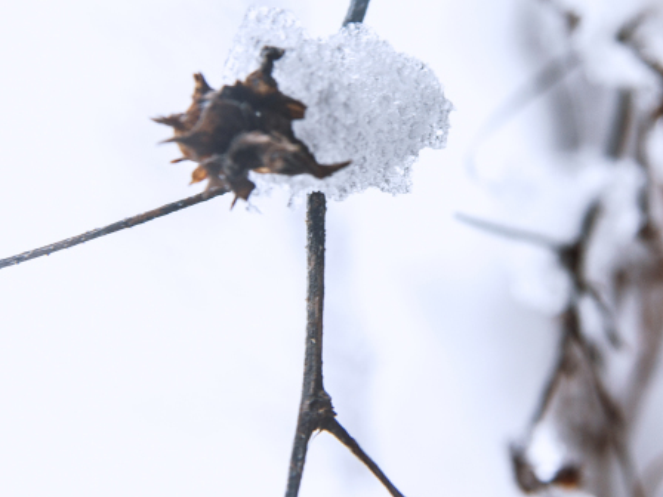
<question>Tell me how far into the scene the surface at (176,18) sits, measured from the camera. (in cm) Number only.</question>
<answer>8.9</answer>
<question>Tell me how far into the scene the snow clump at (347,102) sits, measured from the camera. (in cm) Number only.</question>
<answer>7.1</answer>
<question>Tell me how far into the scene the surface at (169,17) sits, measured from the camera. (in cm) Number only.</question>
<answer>8.9</answer>
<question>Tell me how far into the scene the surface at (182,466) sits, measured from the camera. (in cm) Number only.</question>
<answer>9.3</answer>
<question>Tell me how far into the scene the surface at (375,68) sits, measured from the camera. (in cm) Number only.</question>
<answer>7.4</answer>
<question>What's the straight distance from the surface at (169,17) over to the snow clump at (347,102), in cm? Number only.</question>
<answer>2.7</answer>
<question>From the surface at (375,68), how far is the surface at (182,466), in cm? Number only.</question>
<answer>4.9</answer>
